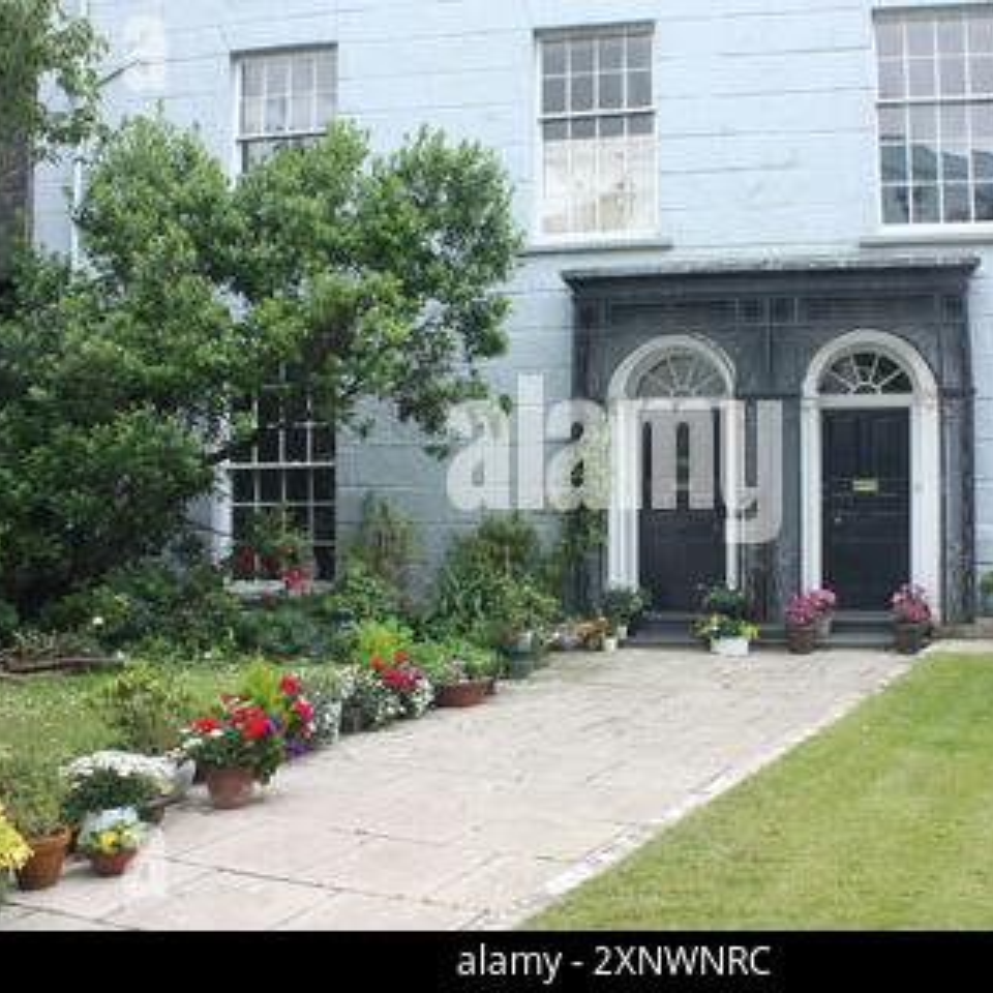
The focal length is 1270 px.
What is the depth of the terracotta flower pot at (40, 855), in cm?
528.5
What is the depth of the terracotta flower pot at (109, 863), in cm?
543.4
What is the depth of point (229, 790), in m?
6.633
